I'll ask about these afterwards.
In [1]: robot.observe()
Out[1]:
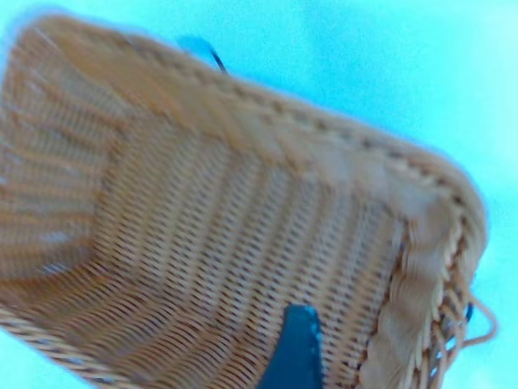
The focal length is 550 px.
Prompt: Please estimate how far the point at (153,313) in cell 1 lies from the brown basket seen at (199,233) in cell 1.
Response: 0.071 metres

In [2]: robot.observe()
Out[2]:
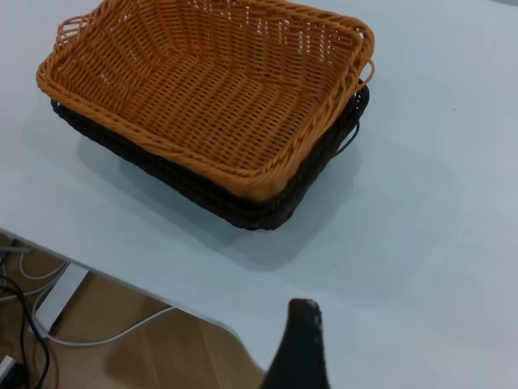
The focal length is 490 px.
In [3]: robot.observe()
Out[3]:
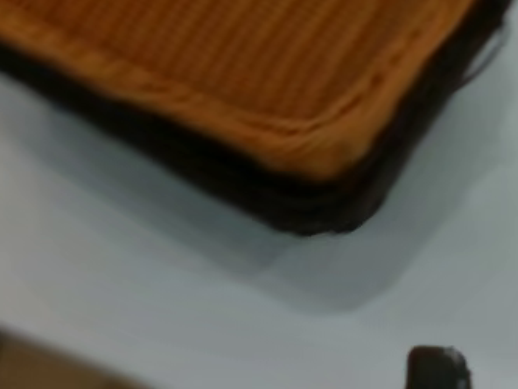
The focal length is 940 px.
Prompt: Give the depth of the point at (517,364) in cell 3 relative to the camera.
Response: 0.472 metres

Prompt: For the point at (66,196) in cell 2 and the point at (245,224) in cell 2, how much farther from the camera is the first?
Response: 0.115 metres

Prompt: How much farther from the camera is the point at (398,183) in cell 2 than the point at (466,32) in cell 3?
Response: 0.082 metres

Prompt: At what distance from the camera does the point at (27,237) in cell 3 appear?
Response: 0.546 metres

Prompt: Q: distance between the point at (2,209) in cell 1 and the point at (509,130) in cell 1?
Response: 0.361 metres

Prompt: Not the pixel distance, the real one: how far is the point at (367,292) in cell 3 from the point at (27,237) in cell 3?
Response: 0.194 metres

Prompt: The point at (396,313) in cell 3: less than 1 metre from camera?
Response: Yes

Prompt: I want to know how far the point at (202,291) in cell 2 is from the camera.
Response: 0.488 metres

